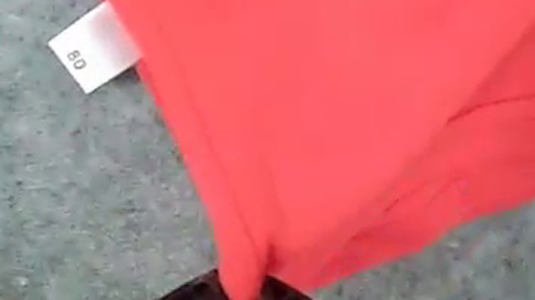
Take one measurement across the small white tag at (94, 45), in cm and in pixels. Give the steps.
Actual size ≈ 1.6 cm
Endpoints: (76, 20), (117, 76)
Apparent size = √((117 − 76)² + (76 − 20)²) = 69 px
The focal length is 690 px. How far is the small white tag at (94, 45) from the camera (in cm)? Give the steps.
Depth = focal length × actual size / apparent size = 690 × 1.6 / 69 = 16.0 cm
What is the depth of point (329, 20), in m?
0.149
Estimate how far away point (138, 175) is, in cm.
18.2
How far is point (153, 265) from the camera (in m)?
0.192
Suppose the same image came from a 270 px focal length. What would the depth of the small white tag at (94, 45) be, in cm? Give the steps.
Depth = focal length × actual size / apparent size = 270 × 1.6 / 69 = 6.3 cm
